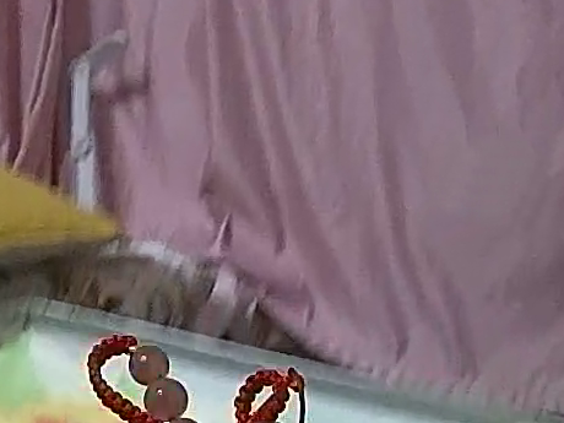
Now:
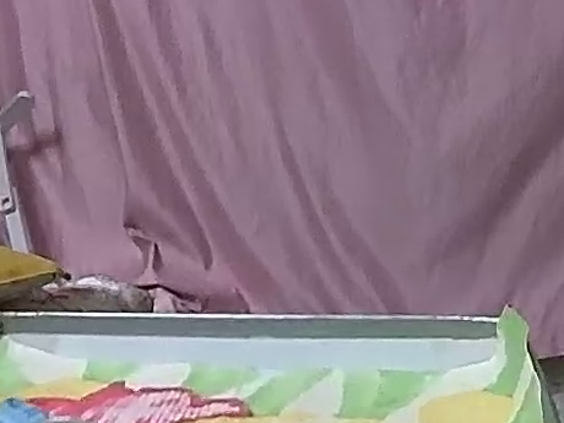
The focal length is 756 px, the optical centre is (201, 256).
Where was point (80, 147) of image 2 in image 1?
[168, 100]
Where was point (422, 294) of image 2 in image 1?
[493, 324]
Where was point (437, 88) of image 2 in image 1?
[555, 110]
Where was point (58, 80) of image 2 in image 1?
[157, 24]
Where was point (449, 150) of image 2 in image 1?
[555, 177]
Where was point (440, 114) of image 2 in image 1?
[553, 138]
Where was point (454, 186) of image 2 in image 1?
[553, 217]
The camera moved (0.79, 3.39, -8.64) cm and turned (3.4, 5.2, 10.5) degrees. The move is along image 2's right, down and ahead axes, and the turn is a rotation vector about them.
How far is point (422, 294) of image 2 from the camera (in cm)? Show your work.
Same point in image 1: (493, 324)
Lens distortion: too large to triangulate
Depth by eye ≈ 136.9 cm
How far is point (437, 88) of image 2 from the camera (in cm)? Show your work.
Same point in image 1: (555, 110)
Lens distortion: too large to triangulate
Depth by eye ≈ 124.2 cm
